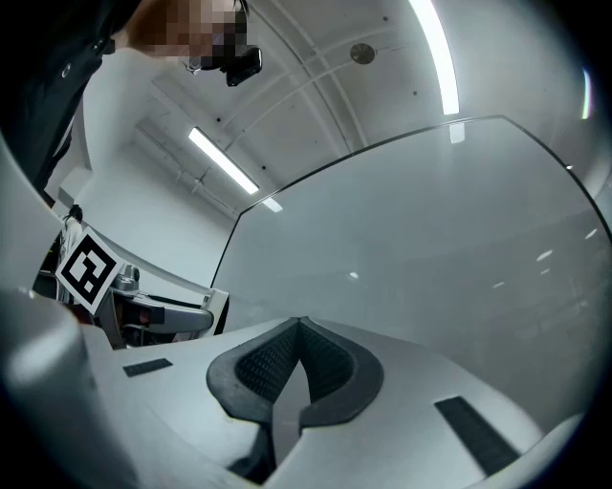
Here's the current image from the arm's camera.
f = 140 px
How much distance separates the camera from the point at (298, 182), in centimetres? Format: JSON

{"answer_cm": 57}

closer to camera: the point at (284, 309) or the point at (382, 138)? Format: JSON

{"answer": "point at (284, 309)"}

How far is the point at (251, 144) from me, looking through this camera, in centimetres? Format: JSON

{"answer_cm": 199}

